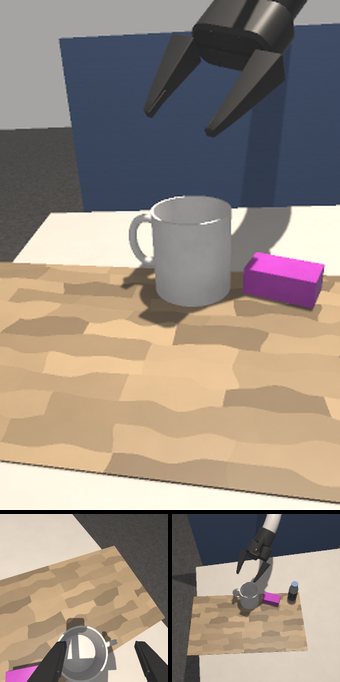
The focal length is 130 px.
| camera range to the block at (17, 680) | 23.4 centimetres |
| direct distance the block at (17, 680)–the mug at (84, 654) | 14.0 centimetres |
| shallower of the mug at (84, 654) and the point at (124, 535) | the mug at (84, 654) |
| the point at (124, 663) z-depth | 29.7 centimetres |
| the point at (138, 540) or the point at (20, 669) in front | the point at (20, 669) |
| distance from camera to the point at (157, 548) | 141.5 centimetres |
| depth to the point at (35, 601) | 33.7 centimetres |
